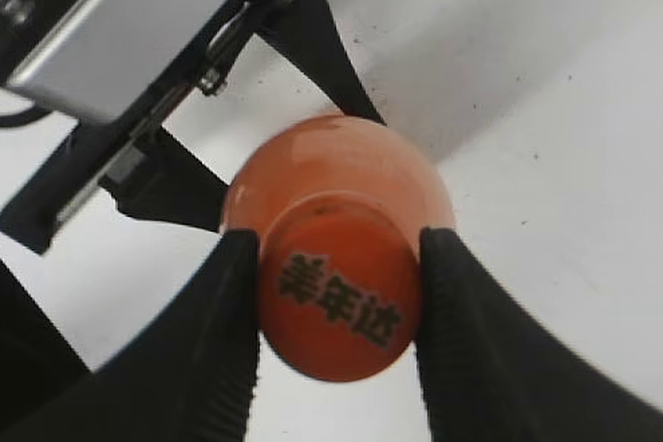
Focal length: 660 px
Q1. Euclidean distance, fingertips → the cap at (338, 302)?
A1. 10mm.

